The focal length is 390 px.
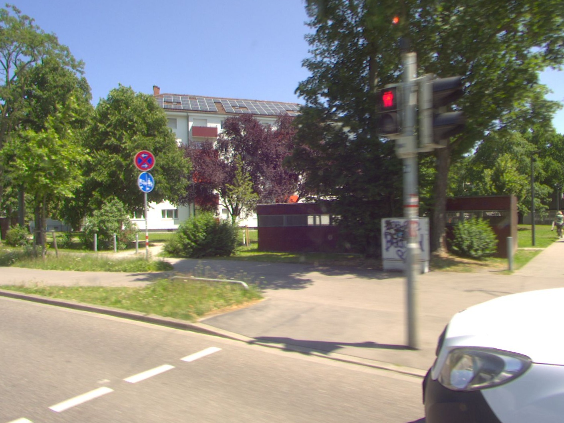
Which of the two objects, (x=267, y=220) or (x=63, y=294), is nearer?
(x=63, y=294)

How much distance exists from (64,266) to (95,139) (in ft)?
65.4

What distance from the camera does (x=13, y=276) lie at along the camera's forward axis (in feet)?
36.4

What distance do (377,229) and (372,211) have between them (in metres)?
0.58

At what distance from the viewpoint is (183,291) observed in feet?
23.0

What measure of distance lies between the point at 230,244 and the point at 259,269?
5.52m

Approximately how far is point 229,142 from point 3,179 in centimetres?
1555

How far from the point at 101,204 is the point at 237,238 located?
11.4m

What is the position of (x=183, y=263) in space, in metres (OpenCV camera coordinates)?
(-3.36, 1.72, 13.51)

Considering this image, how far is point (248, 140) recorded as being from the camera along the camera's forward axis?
28.5m

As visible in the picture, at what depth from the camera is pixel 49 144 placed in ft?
47.4

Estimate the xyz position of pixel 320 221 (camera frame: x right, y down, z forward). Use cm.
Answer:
(174, 42, 1773)

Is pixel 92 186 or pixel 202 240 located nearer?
pixel 202 240

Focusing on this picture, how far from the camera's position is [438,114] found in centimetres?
430

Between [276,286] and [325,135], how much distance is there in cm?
545

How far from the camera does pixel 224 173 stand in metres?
33.4

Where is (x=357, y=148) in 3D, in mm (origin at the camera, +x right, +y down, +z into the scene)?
(2219, -1784, 11539)

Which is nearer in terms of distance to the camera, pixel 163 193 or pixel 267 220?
pixel 267 220

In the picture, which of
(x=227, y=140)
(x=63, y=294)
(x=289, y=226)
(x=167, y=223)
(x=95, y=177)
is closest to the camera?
(x=63, y=294)

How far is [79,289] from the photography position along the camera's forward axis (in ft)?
29.2

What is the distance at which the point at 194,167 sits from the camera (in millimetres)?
31891

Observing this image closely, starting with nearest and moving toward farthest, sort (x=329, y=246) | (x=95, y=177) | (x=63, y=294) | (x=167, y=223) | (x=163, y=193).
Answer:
1. (x=63, y=294)
2. (x=329, y=246)
3. (x=95, y=177)
4. (x=163, y=193)
5. (x=167, y=223)

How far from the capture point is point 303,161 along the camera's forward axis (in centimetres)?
1351
